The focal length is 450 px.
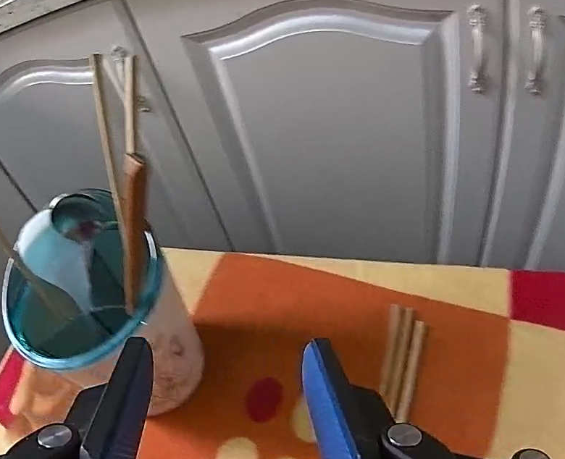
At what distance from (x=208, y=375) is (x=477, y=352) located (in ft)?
0.679

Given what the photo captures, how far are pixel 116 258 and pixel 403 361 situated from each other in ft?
0.724

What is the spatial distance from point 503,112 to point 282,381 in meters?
0.410

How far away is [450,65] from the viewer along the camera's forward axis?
1.519 ft

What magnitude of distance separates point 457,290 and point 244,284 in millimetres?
182

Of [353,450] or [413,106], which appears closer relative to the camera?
[353,450]

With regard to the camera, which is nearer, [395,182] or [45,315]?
[45,315]

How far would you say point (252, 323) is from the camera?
36.0 cm

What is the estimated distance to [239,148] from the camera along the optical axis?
2.073 ft

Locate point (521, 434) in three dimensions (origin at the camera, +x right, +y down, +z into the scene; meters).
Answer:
(0.168, 0.136, 0.251)

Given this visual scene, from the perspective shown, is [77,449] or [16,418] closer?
[77,449]

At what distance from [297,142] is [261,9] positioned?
19.5 centimetres

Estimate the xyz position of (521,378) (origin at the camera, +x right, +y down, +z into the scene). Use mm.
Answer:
(176, 104, 278)

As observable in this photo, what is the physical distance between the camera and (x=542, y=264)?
2.182ft

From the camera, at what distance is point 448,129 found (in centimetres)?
52.9

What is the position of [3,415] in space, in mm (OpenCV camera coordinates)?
(-256, 177, 332)

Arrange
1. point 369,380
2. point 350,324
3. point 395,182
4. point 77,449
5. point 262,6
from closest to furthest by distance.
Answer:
1. point 77,449
2. point 369,380
3. point 350,324
4. point 262,6
5. point 395,182

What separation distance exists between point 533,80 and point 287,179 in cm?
37.4

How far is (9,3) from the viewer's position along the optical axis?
0.462 meters

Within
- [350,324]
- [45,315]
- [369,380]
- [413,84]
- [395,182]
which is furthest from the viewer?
[395,182]

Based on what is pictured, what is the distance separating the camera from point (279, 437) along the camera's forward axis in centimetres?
29.0

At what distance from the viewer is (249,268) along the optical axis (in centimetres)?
39.8

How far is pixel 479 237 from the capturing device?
0.658 m
